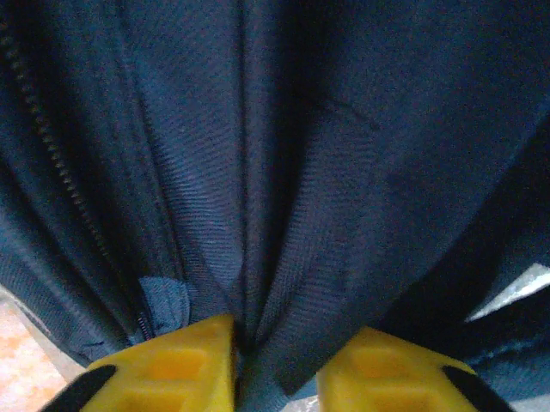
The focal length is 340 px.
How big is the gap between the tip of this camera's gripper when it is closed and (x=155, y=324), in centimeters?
4.2

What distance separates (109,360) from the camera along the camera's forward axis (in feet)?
0.214

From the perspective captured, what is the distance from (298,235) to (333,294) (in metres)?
0.013

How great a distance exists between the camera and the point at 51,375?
0.704 m

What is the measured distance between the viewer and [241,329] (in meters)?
0.082

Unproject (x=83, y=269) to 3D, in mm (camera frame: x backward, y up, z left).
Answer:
(-92, -18, 54)

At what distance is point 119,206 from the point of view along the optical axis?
88mm

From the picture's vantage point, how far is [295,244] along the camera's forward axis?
0.068 meters

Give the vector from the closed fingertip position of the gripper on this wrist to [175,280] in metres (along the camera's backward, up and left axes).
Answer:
(-0.002, 0.013, 0.030)

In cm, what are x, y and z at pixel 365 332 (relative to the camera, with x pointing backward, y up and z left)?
(-7.7, -3.0, -2.0)

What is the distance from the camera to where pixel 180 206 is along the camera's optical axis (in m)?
0.083

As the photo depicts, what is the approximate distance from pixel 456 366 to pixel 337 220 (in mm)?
37

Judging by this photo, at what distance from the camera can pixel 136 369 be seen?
0.205 feet

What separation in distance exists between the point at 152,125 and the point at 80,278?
51 millimetres

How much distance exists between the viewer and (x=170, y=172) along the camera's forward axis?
0.079 m

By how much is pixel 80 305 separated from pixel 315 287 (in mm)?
70

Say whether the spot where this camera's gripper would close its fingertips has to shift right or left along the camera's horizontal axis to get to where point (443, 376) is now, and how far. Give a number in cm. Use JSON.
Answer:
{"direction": "right", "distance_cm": 3.0}

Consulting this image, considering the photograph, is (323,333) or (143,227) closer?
(323,333)

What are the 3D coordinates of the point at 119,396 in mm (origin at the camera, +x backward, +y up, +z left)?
(-56, -32, 27)

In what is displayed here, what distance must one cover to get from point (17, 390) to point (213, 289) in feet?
2.775

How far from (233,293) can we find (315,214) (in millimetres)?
31

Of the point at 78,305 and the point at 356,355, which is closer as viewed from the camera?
the point at 356,355

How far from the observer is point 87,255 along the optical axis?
3.61 inches

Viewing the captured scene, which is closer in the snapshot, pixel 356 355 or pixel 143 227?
pixel 356 355
